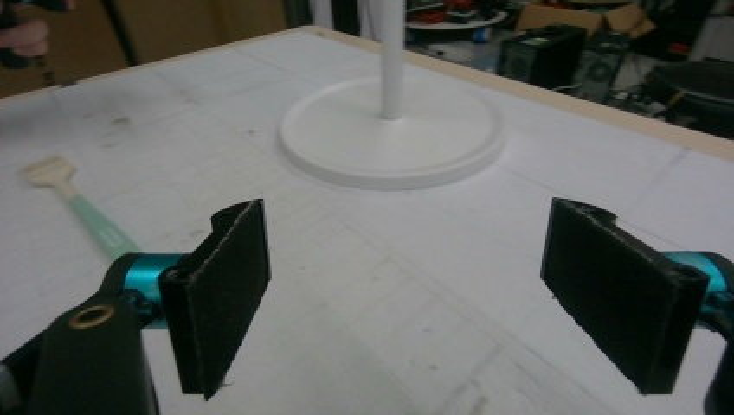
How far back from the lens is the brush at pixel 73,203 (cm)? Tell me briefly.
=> Roughly 28.7 cm.
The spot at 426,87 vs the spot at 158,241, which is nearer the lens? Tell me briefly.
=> Closer: the spot at 158,241
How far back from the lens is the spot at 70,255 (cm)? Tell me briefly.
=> Somewhere near 24.3 cm.
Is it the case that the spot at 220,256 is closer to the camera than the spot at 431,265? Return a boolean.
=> true
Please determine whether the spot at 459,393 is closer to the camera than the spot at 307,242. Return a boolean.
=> true
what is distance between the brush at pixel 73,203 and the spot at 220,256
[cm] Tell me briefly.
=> Roughly 28.7 cm.
